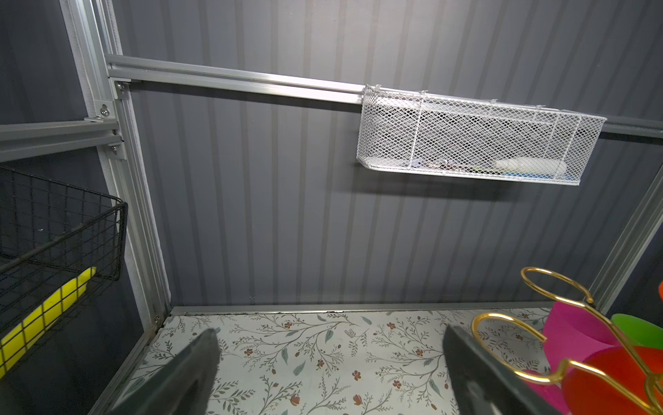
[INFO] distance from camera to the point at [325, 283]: 59.1cm
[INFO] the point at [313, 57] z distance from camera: 41.2cm
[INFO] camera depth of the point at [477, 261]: 61.6cm
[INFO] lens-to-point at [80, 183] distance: 36.0cm
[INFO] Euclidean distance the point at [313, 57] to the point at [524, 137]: 38.6cm
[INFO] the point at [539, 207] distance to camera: 57.3cm
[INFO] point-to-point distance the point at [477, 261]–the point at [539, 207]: 18.9cm
